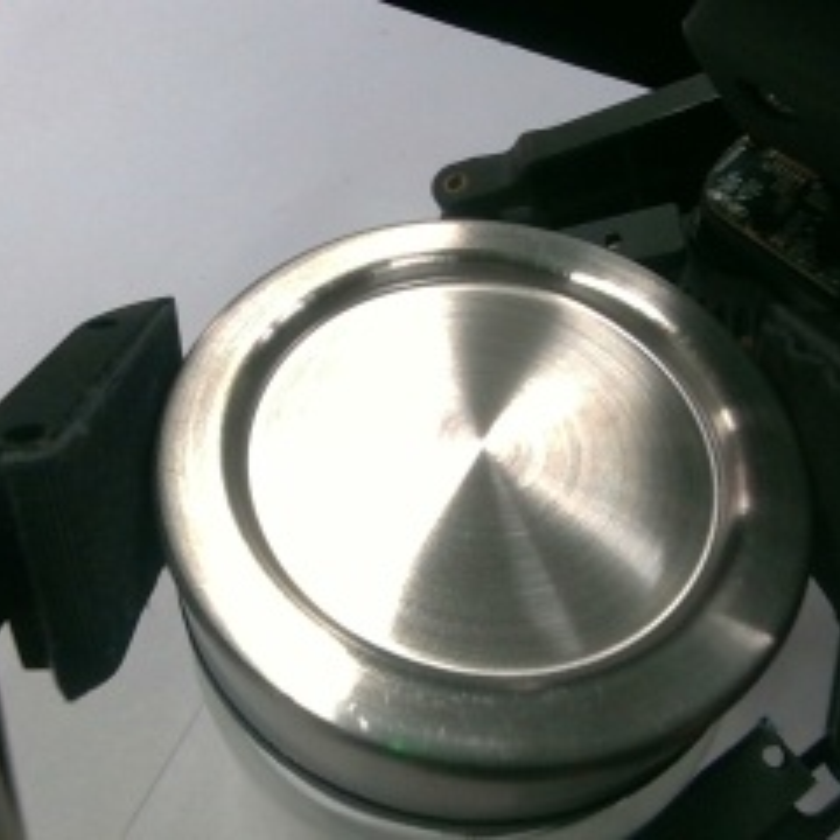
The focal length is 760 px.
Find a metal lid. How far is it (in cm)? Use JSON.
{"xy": [484, 516], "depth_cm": 7.9}
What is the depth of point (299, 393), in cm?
8.6
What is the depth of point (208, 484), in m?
0.078
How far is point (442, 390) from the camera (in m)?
0.087
